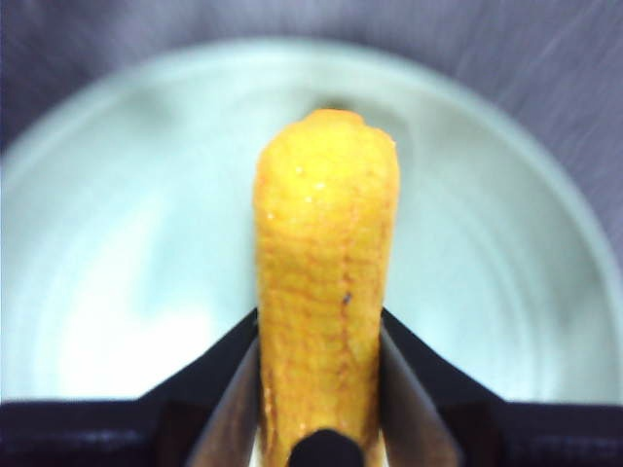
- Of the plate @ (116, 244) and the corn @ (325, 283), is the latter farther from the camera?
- No
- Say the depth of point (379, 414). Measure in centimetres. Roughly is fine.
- 12 cm
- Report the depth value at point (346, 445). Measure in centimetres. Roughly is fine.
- 9 cm
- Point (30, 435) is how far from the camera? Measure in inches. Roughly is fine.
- 2 in
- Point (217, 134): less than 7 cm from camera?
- No
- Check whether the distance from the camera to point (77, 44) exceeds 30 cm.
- No
